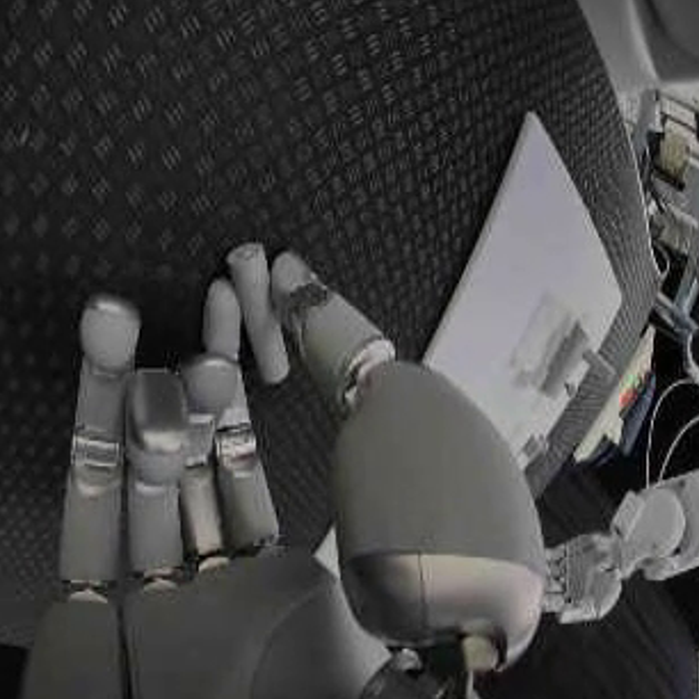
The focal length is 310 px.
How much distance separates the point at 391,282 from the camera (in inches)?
6.20

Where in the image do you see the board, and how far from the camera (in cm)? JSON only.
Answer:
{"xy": [517, 272], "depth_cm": 20.0}

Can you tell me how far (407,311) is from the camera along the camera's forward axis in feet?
0.567

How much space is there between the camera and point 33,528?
10.6cm

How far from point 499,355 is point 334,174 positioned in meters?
0.181

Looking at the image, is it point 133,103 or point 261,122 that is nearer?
point 133,103

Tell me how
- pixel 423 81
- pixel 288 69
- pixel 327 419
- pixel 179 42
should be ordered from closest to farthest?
pixel 179 42
pixel 288 69
pixel 423 81
pixel 327 419

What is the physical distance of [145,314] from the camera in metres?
0.104

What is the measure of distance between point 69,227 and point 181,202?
0.141 feet

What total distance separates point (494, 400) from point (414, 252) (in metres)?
0.170

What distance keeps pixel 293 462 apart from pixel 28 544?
0.191 metres

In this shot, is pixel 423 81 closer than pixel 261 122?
No

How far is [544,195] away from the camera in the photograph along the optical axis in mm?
181

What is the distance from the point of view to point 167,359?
116 mm

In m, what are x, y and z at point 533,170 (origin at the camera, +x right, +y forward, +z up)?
(0.117, 0.166, 0.087)

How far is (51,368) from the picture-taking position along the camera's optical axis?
8.8cm

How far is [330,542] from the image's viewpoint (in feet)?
0.856

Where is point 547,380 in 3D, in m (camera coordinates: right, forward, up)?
(0.184, 0.259, -0.020)
